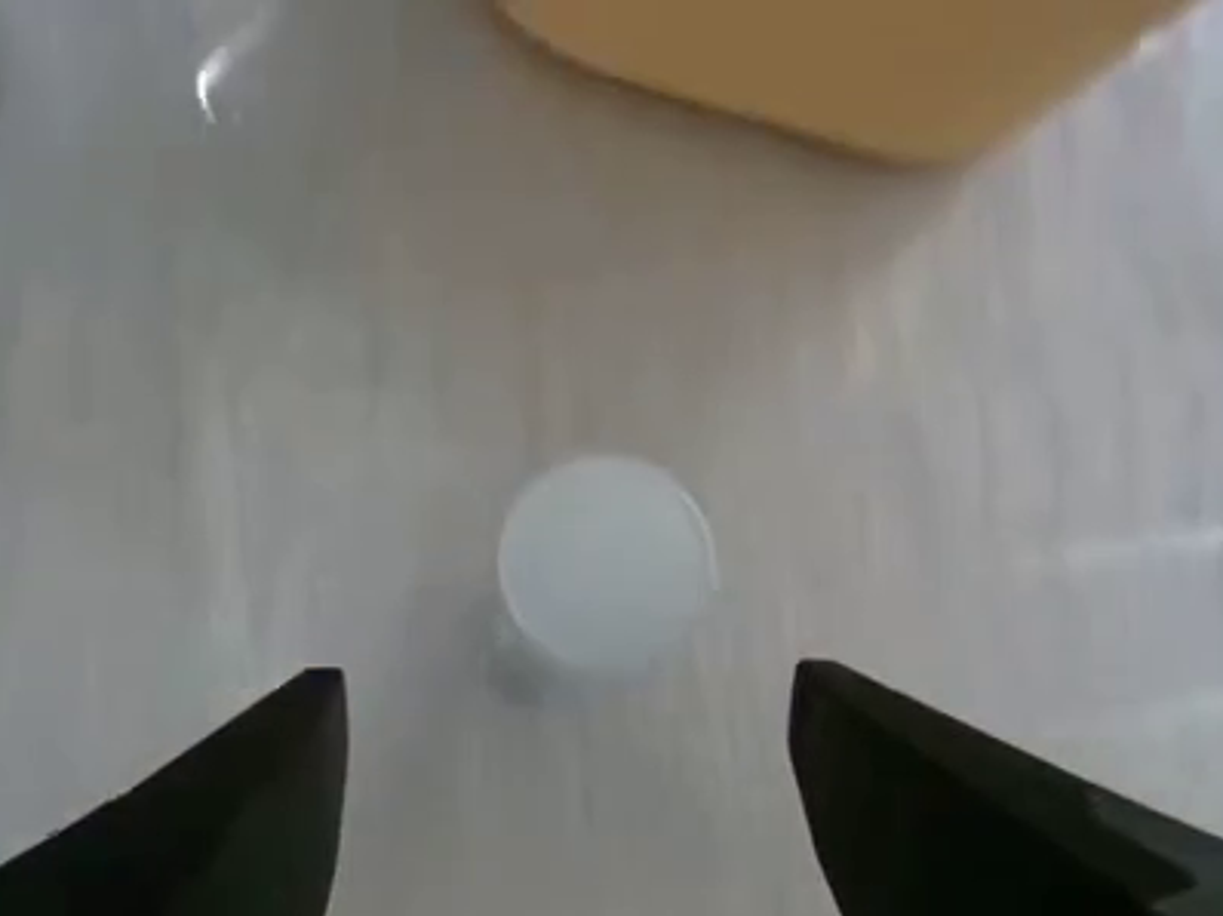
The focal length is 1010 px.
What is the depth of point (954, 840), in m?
0.077
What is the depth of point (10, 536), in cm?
17.4
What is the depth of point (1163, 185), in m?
0.202
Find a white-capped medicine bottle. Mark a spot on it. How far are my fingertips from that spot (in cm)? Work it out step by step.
Where the fingertips would meet: at (594, 718), depth ≈ 10.9 cm
White-capped medicine bottle: at (603, 567), depth ≈ 11.2 cm
Ahead = object depth - fingertip depth = 11.2 - 10.9 = 0.3 cm
Right of the fingertips ≈ 0.1 cm
Down from the fingertips ≈ -1.6 cm
Straight-line distance = √(ahead² + right² + down²) = √(0.3² + 0.1² + (-1.6)²) = 1.6 cm
